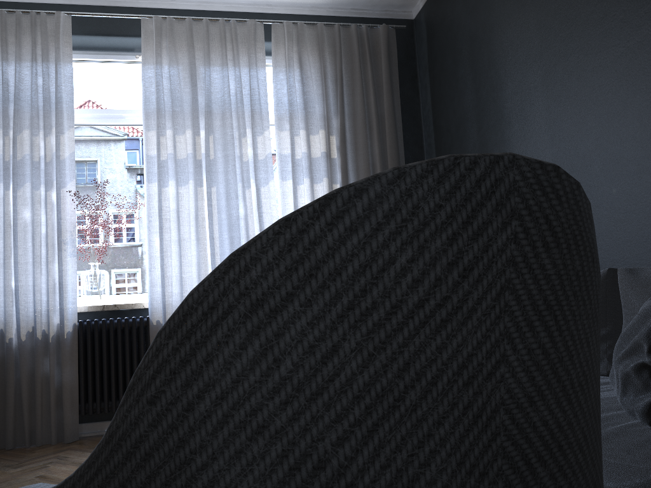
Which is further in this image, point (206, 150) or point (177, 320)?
point (206, 150)

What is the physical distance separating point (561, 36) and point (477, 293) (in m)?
2.71

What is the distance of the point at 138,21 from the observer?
4.02 m

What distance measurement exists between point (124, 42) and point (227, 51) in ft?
2.58

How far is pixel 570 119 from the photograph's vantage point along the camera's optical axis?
8.62 feet

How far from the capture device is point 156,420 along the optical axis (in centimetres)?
37

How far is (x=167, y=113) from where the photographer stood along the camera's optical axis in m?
3.82

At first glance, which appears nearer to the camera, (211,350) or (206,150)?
(211,350)

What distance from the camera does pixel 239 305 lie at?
358mm

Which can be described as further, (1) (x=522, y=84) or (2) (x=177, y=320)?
(1) (x=522, y=84)

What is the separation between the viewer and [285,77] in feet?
13.2

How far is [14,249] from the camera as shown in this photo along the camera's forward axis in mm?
3489

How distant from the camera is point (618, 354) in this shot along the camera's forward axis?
4.85 ft

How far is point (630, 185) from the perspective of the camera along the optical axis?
228cm

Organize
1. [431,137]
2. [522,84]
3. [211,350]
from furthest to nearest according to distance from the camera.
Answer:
[431,137] > [522,84] > [211,350]

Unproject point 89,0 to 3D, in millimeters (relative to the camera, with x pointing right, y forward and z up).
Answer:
(-1653, 3955, 1769)

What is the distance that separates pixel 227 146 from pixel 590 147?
7.50 ft

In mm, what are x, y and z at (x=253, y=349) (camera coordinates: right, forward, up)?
(-45, 358, -61)

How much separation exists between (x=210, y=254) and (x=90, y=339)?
0.92m

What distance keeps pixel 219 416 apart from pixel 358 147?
380cm

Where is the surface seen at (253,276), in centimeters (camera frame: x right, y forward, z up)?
(-5, 36, -2)

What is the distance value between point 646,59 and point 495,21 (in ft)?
4.13

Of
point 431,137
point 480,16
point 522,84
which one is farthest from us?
point 431,137
